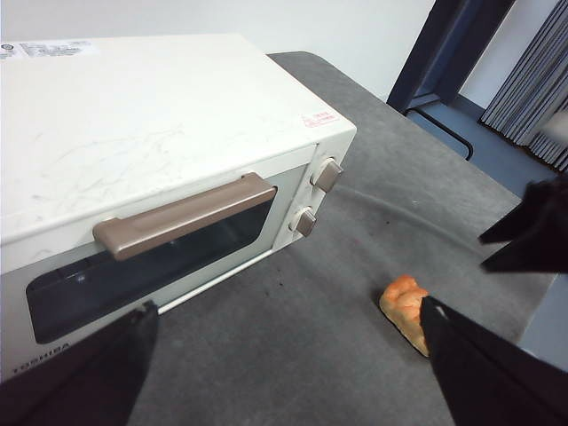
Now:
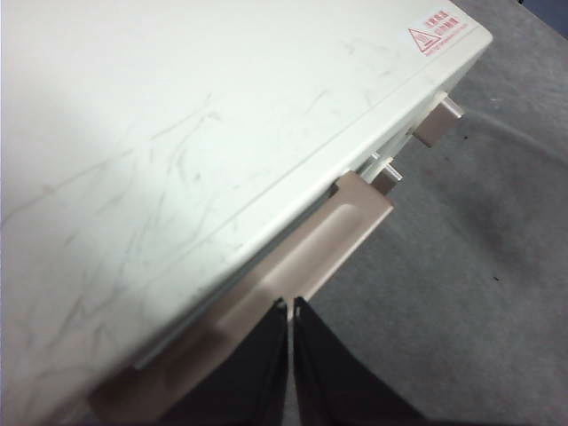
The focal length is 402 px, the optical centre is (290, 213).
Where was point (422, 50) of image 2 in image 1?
[306, 125]
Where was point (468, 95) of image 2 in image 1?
[393, 196]
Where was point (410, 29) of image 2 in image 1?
[302, 116]
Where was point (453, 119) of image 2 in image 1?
[337, 174]
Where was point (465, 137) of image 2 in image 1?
[387, 222]
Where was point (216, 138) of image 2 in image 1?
[179, 139]
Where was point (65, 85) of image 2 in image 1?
[110, 110]
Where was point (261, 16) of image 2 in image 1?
[216, 99]
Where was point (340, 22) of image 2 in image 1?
[261, 108]
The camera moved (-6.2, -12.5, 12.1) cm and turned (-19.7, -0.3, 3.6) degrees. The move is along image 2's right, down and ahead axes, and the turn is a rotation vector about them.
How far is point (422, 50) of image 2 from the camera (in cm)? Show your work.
Same point in image 1: (306, 125)
Lens distortion: small
With the camera's turn undone = (306, 125) rotated by (19.7, 0.3, -3.6) degrees = (299, -40)
Shift in x = 299 - 422 = -123 px
Pixels from centre = 299 - 290 = 9 px
Depth = (focal length × move right - pixels from centre × move ahead) / shift = (402 × (-6.2) - 9 × 12.1) / (-123) = (-2492.4 - 108.9) / (-123) = -2601.3 / (-123) = 21.1 cm
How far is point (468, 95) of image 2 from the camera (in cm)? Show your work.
Same point in image 1: (393, 196)
Lens distortion: small
With the camera's turn undone = (393, 196) rotated by (19.7, 0.3, -3.6) degrees = (398, 42)
Shift in x = 398 - 468 = -70 px
Pixels from centre = 398 - 290 = 108 px
Depth = (focal length × move right - pixels from centre × move ahead) / shift = (402 × (-6.2) - 108 × 12.1) / (-70) = (-2492.4 - 1306.8) / (-70) = -3799.2 / (-70) = 54.3 cm
